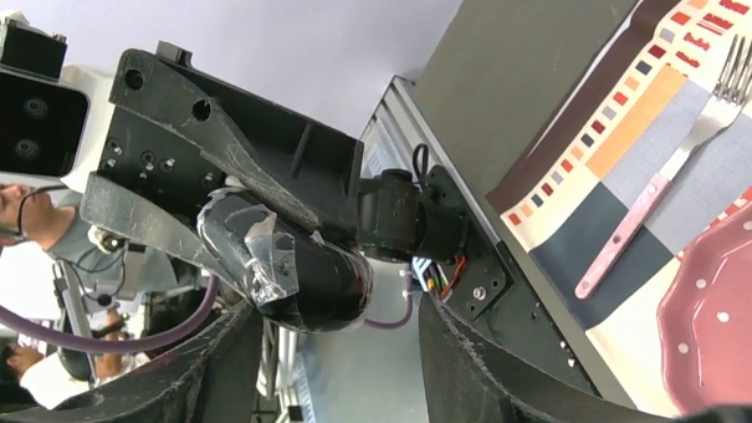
Robot, is the pink dotted plate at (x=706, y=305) under 70 cm from your finger tips? Return a boolean.
=> True
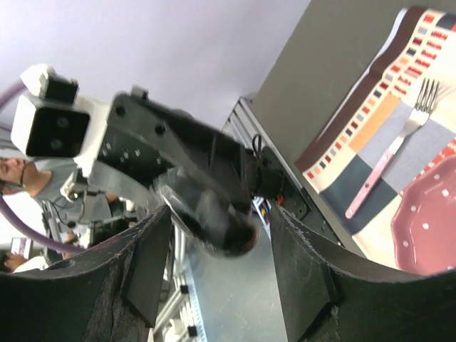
Robot, is the pink dotted plate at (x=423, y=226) under 14 cm from your finger tips? Return a boolean.
=> False
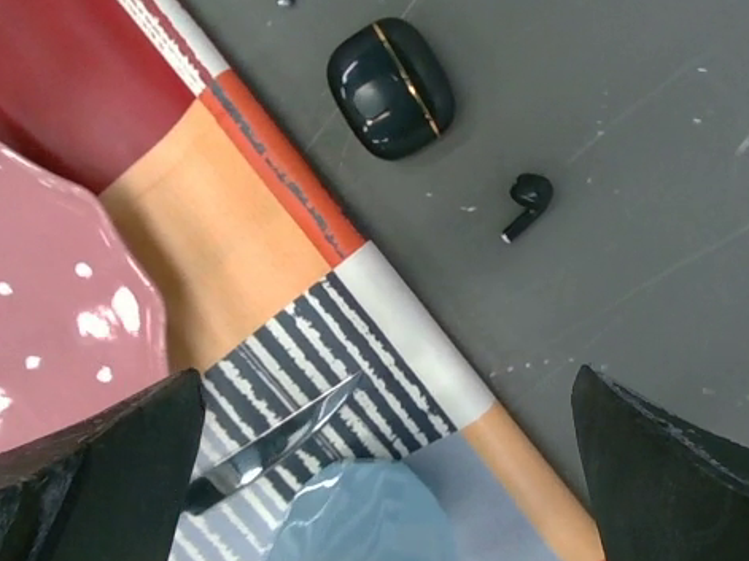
Robot, is the earbud at (x=533, y=191) under 10 cm from your finger tips? Return a boolean.
=> False
